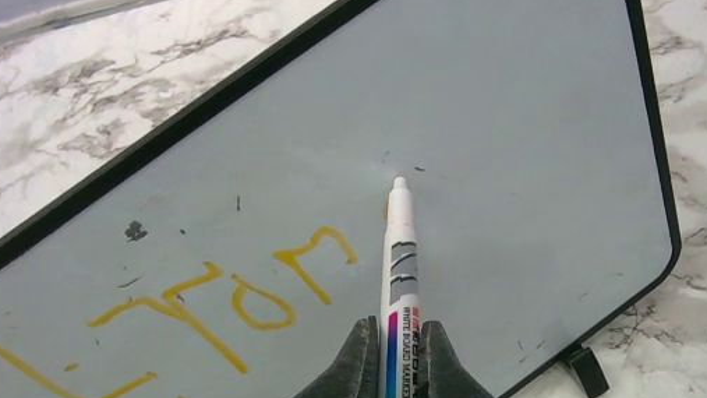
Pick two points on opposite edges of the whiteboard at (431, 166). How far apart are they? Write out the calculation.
Actual size ~ 21.9 cm
Opposite edges: (44, 212), (661, 139)
Size in pixels = sqrt((661 - 44)**2 + (212 - 139)**2) = 621 px
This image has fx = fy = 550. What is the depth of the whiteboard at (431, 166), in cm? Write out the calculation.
Depth = focal length * actual size / size in pixels = 550 * 21.9 / 621 = 19.4 cm
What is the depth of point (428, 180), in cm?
19.3
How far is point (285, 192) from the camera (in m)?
0.173
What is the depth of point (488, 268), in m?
0.230
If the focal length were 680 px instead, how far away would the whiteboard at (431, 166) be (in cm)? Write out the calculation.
Depth = focal length * actual size / size in pixels = 680 * 21.9 / 621 = 24.0 cm
